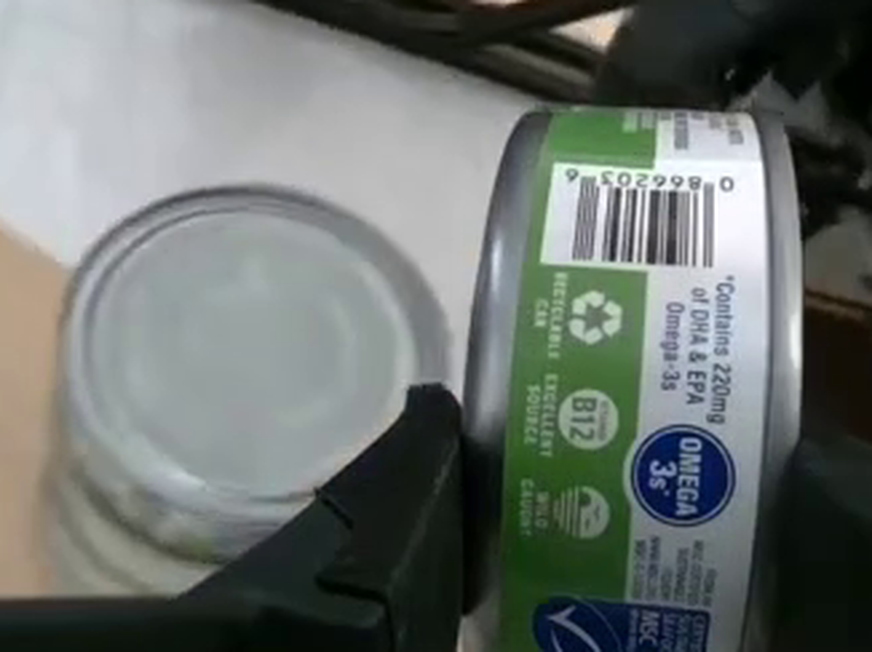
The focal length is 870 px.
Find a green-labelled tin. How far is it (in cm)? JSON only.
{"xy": [654, 407], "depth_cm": 8.6}
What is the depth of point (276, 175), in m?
0.564
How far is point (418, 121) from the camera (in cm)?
65.2
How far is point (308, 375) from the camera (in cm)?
20.6
